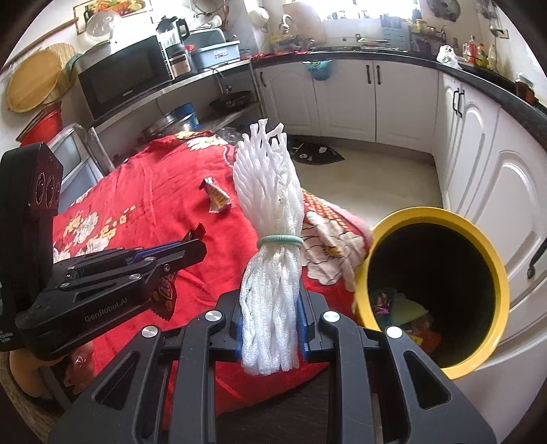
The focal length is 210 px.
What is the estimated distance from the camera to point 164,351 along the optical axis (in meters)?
0.06

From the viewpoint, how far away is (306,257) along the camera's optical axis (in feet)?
0.72

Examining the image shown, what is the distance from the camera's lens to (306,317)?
0.261 ft

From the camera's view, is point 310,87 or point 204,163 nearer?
point 204,163

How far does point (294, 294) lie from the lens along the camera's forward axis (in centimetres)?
9.4

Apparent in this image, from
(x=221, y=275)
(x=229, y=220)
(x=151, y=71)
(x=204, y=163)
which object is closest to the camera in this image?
(x=221, y=275)

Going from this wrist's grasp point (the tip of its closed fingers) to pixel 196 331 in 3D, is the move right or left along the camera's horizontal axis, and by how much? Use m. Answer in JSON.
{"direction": "left", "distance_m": 0.030}

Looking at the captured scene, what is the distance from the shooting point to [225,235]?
262 mm

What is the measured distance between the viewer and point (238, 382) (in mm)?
152

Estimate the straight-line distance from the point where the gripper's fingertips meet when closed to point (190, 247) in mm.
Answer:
68

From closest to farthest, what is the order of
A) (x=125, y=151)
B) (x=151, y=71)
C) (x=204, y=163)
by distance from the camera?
(x=204, y=163), (x=151, y=71), (x=125, y=151)

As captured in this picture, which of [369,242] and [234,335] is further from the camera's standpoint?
[369,242]

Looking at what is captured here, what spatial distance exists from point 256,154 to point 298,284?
0.248 ft

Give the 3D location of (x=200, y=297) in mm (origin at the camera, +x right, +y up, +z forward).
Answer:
(-76, -79, 205)

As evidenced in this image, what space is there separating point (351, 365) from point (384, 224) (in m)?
0.28

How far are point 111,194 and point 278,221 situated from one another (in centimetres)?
57.5

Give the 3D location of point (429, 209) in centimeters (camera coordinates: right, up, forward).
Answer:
(26.4, 2.5, 27.9)

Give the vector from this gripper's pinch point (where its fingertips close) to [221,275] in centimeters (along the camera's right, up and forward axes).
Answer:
(-5.6, -2.0, 9.0)

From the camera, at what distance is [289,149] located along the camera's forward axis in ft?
5.01

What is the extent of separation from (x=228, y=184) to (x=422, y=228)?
34.4 centimetres

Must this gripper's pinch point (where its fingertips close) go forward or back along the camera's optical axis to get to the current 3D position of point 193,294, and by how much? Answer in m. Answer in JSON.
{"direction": "forward", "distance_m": 0.081}

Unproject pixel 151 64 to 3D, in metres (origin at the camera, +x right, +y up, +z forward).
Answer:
(-0.521, 0.692, 0.593)

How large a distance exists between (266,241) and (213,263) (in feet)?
0.48

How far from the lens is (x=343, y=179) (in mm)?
1207

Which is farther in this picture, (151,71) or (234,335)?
(151,71)

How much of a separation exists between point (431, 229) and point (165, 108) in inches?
61.24

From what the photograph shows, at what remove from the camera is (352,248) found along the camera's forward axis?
22.0 cm
